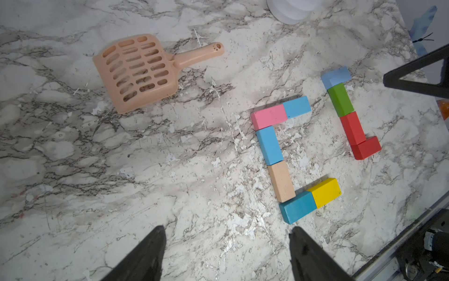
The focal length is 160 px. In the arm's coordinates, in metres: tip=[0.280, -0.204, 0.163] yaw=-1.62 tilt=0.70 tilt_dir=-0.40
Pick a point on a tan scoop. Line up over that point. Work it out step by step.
Tan scoop: at (139, 71)
Going straight down, the gripper lands at: (199, 197)
Error right in the picture ≈ -0.090 m
Error up in the picture ≈ 0.165 m
Picture right, in the arm's axes = (cos(yaw), sin(yaw)) = (cos(-1.62), sin(-1.62)) = (-0.049, -0.999)
Picture up, in the arm's axes = (-sin(yaw), cos(yaw)) = (0.999, -0.049)
Move = error right × picture right + error up × picture up = -0.090 × (-0.049, -0.999) + 0.165 × (0.999, -0.049) = (0.169, 0.082) m
Target = tip + move = (0.280, -0.204) + (0.169, 0.082) = (0.449, -0.122) m
Length of the move = √(0.169² + 0.082²) = 0.188 m
Lined up before moving (within 0.02 m)? 0.188 ≥ 0.02, so no
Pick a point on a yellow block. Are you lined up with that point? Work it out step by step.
Yellow block: at (326, 191)
Going straight down, the gripper lands at: (199, 197)
Error right in the picture ≈ 0.225 m
Error up in the picture ≈ 0.003 m
Picture right, in the arm's axes = (cos(yaw), sin(yaw)) = (cos(-1.62), sin(-1.62)) = (-0.049, -0.999)
Picture up, in the arm's axes = (-sin(yaw), cos(yaw)) = (0.999, -0.049)
Move = error right × picture right + error up × picture up = 0.225 × (-0.049, -0.999) + 0.003 × (0.999, -0.049) = (-0.008, -0.225) m
Target = tip + move = (0.280, -0.204) + (-0.008, -0.225) = (0.272, -0.429) m
Length of the move = √((-0.008)² + (-0.225)²) = 0.225 m
Lined up (within 0.02 m)? 0.225 ≥ 0.02, so no
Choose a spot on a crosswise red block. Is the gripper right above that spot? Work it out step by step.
Crosswise red block: at (349, 120)
Going straight down, the gripper lands at: (199, 197)
Error right in the picture ≈ 0.299 m
Error up in the picture ≈ 0.133 m
Picture right, in the arm's axes = (cos(yaw), sin(yaw)) = (cos(-1.62), sin(-1.62)) = (-0.049, -0.999)
Picture up, in the arm's axes = (-sin(yaw), cos(yaw)) = (0.999, -0.049)
Move = error right × picture right + error up × picture up = 0.299 × (-0.049, -0.999) + 0.133 × (0.999, -0.049) = (0.118, -0.305) m
Target = tip + move = (0.280, -0.204) + (0.118, -0.305) = (0.398, -0.509) m
Length of the move = √(0.118² + (-0.305)²) = 0.327 m
Lined up (within 0.02 m)? 0.327 ≥ 0.02, so no
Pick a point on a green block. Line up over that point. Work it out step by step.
Green block: at (340, 100)
Going straight down, the gripper lands at: (199, 197)
Error right in the picture ≈ 0.279 m
Error up in the picture ≈ 0.172 m
Picture right, in the arm's axes = (cos(yaw), sin(yaw)) = (cos(-1.62), sin(-1.62)) = (-0.049, -0.999)
Picture up, in the arm's axes = (-sin(yaw), cos(yaw)) = (0.999, -0.049)
Move = error right × picture right + error up × picture up = 0.279 × (-0.049, -0.999) + 0.172 × (0.999, -0.049) = (0.158, -0.287) m
Target = tip + move = (0.280, -0.204) + (0.158, -0.287) = (0.438, -0.491) m
Length of the move = √(0.158² + (-0.287)²) = 0.328 m
Lined up before moving (within 0.02 m)? 0.328 ≥ 0.02, so no
